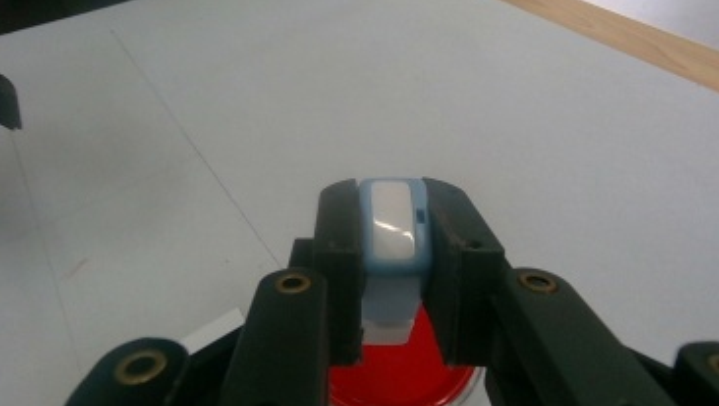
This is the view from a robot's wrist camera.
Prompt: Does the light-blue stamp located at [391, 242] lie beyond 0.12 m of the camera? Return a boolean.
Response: False

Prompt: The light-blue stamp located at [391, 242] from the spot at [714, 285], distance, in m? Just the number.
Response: 0.195

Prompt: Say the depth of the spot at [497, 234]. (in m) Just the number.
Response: 0.214

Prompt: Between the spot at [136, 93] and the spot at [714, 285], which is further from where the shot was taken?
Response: spot at [136, 93]

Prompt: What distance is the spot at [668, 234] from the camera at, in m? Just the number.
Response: 0.212

